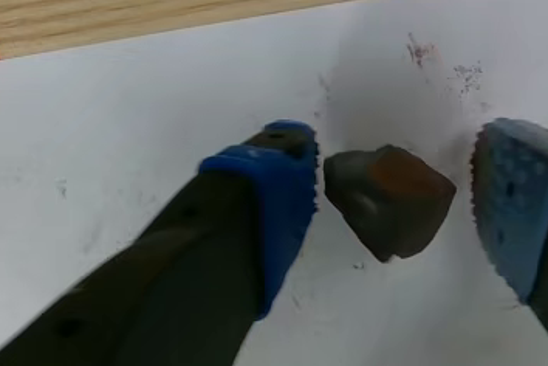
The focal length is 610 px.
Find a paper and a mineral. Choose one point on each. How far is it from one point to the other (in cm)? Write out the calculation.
Paper: at (76, 216), depth ≈ 13.6 cm
Mineral: at (386, 203), depth ≈ 12.3 cm
Offset in the image plane ≈ 6.8 cm
Depth offset = 13.6 − 12.3 = 1.3 cm
Straight-line distance = √(offset in the image plane² + depth offset²) = √(6.8² + 1.3²) = 6.9 cm
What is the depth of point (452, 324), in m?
0.142
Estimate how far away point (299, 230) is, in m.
0.129
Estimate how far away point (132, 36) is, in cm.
11.9
